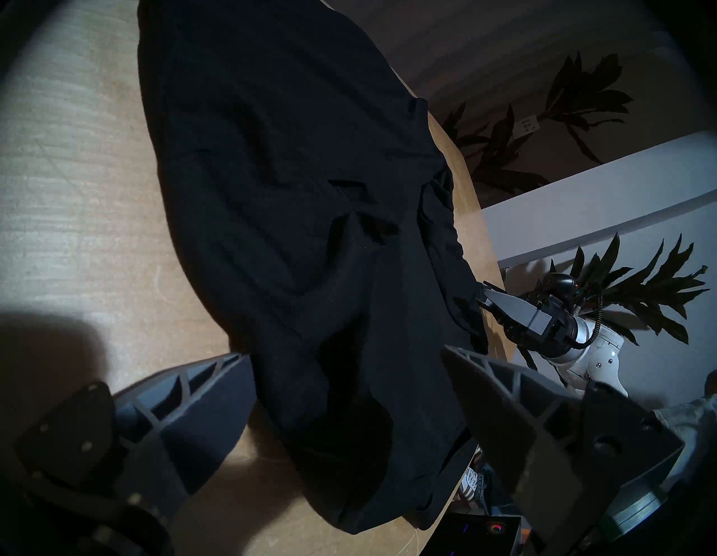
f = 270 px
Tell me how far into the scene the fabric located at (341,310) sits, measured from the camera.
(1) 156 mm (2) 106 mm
(1) 156 mm
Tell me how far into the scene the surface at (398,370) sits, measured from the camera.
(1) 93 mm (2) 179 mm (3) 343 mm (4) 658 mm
(2) 179 mm
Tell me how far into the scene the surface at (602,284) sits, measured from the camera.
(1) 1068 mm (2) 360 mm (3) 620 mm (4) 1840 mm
(1) 1068 mm
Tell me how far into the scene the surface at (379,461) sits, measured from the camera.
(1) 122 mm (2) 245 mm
(1) 122 mm
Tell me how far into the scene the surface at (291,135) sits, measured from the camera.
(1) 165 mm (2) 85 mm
(1) 165 mm
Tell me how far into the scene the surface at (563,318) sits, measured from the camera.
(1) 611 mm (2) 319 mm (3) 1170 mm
(2) 319 mm
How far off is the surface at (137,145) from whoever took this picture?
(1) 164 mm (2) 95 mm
(2) 95 mm
